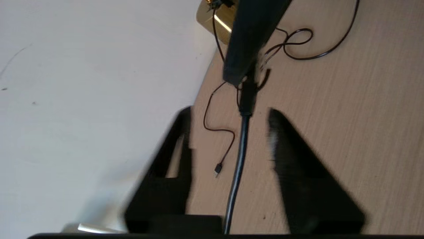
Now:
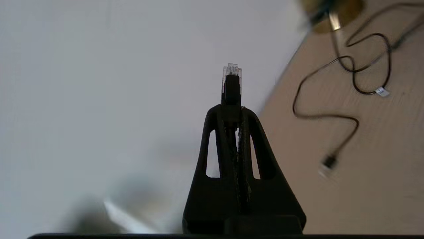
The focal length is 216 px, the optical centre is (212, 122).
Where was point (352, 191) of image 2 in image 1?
[227, 187]
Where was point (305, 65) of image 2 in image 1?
[213, 79]
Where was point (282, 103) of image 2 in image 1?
[199, 114]
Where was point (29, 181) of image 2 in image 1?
[15, 220]
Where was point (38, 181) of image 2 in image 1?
[22, 219]
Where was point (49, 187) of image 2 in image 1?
[31, 220]
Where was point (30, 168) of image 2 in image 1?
[13, 212]
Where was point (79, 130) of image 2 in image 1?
[40, 178]
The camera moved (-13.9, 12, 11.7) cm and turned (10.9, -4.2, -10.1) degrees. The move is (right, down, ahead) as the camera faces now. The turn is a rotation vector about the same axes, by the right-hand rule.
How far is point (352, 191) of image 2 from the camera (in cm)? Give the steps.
Same point in image 1: (227, 187)
Lens distortion: small
Without the rotation = (227, 187) rotated by (-10.9, 4.2, 10.1) degrees = (228, 239)
Shift in x = 228 - 352 = -124 px
Pixels from centre = 228 - 212 = 16 px
Depth = (focal length × move right - pixels from centre × move ahead) / shift = (216 × (-13.9) - 16 × 11.7) / (-124) = (-3002.4 - 187.2) / (-124) = -3189.6 / (-124) = 25.7 cm
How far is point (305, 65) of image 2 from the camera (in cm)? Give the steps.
Same point in image 1: (213, 79)
Lens distortion: small
Without the rotation = (213, 79) rotated by (-10.9, 4.2, 10.1) degrees = (233, 123)
Shift in x = 233 - 305 = -72 px
Pixels from centre = 233 - 212 = 21 px
Depth = (focal length × move right - pixels from centre × move ahead) / shift = (216 × (-13.9) - 21 × 11.7) / (-72) = (-3002.4 - 245.7) / (-72) = -3248.1 / (-72) = 45.1 cm
